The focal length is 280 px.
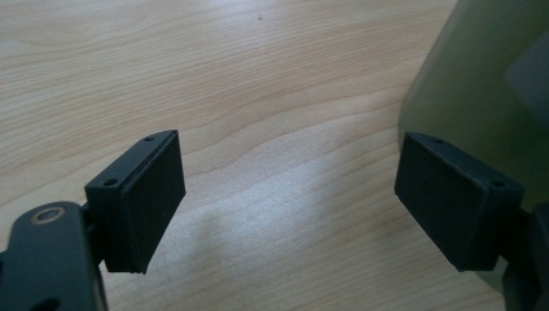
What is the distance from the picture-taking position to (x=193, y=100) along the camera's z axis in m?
0.160

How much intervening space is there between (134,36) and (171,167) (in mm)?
132

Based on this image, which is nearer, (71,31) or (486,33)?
(486,33)

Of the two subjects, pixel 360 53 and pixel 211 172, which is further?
pixel 360 53

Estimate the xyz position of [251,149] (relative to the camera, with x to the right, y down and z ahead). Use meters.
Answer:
(-0.012, -0.003, 0.147)

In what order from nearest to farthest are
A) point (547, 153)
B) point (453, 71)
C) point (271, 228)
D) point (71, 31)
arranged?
point (547, 153), point (453, 71), point (271, 228), point (71, 31)

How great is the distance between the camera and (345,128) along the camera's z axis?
0.512 feet

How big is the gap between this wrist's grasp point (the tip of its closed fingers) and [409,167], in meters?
0.044

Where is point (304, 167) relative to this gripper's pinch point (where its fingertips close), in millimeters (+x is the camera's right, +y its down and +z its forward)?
(11, 11, 36)

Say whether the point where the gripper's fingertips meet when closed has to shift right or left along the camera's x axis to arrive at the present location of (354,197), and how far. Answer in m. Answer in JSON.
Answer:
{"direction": "right", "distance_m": 0.034}

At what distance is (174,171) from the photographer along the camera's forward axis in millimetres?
94

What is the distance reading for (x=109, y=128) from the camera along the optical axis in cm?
14.9

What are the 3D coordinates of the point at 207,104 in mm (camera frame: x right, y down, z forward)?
(-38, -29, 159)

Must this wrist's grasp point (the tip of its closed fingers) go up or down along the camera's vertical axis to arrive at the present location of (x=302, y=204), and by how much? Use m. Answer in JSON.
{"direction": "down", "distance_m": 0.028}

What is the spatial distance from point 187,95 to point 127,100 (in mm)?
33

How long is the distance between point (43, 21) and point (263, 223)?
196mm

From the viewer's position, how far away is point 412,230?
13.2cm

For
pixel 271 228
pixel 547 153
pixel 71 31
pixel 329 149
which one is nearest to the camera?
pixel 547 153

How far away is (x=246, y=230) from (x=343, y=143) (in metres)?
0.069

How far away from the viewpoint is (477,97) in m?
0.098

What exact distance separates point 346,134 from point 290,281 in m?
0.081

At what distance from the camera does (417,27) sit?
19.8 cm

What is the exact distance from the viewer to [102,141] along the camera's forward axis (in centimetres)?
14.5

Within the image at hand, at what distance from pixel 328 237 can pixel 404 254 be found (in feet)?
0.115

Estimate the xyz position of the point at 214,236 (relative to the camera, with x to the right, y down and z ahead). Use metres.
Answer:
(-0.027, 0.036, 0.126)

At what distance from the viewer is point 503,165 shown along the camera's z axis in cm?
8.5

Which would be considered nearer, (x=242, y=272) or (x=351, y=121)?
(x=242, y=272)
